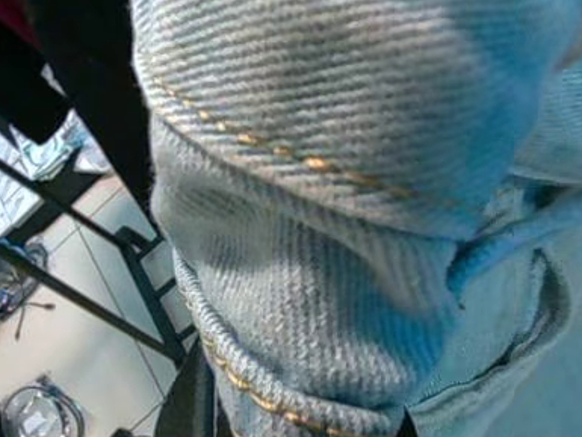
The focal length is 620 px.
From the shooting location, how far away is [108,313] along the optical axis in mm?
838

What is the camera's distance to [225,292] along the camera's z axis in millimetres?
66

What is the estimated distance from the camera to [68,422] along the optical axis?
112.0cm

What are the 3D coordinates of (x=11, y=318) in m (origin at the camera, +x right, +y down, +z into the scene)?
(-0.632, 0.227, 1.340)

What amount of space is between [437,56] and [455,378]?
6.8cm

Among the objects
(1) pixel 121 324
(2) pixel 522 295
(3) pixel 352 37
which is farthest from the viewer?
(1) pixel 121 324

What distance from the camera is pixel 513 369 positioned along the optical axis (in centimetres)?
11.6

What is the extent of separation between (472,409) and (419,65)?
7.3 cm

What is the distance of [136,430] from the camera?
1.074 m

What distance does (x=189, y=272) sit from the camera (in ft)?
0.235

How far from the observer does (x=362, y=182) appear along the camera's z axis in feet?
0.190

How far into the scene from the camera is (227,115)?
0.060 meters

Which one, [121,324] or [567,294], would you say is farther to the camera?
[121,324]

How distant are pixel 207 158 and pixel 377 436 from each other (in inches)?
1.25

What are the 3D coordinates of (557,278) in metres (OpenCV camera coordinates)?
(0.050, 0.011, 0.122)

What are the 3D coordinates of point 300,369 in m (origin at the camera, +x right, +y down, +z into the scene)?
(0.001, 0.015, 0.061)

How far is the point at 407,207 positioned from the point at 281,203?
1.2 centimetres

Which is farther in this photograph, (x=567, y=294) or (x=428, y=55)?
(x=567, y=294)

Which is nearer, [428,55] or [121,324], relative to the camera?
[428,55]

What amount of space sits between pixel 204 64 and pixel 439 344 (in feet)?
0.120

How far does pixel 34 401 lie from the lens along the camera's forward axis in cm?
117.6

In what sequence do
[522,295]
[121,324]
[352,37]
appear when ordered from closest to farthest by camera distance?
[352,37], [522,295], [121,324]

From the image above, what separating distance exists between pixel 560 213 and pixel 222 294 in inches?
1.72
